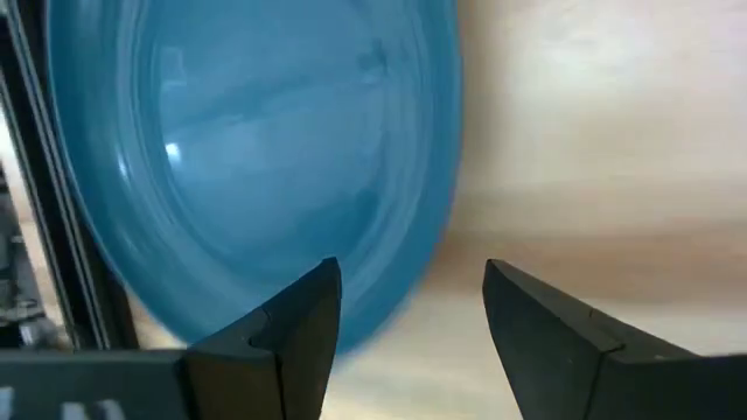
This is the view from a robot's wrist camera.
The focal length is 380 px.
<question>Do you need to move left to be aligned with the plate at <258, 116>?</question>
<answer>Yes</answer>
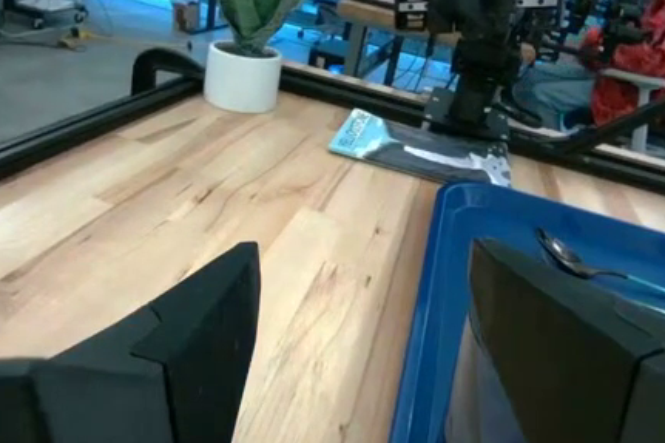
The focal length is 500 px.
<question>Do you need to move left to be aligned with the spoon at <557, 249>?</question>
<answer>No</answer>
